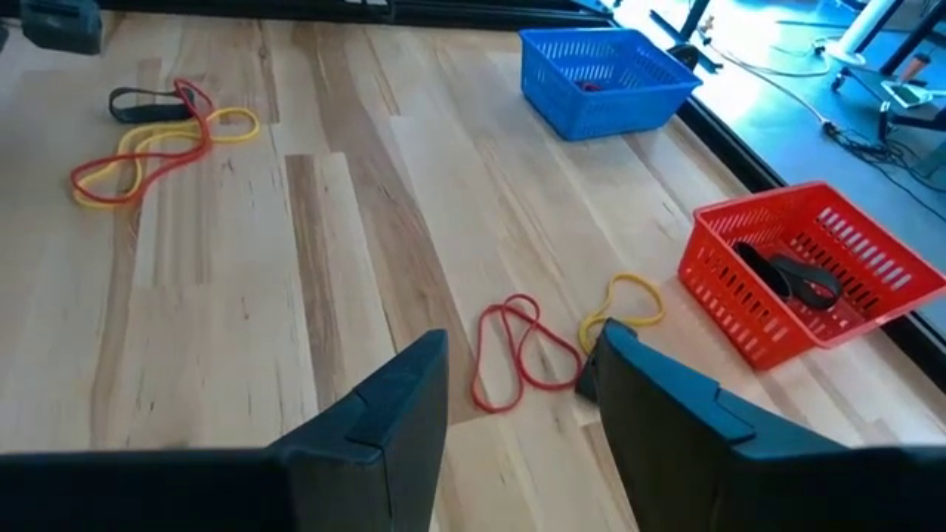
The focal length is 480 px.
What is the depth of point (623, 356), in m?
0.087
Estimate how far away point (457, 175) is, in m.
0.382
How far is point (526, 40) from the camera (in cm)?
44.2
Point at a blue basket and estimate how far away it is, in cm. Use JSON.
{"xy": [606, 58], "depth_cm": 51.8}
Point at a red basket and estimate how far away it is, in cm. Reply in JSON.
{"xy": [800, 222], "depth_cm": 38.9}
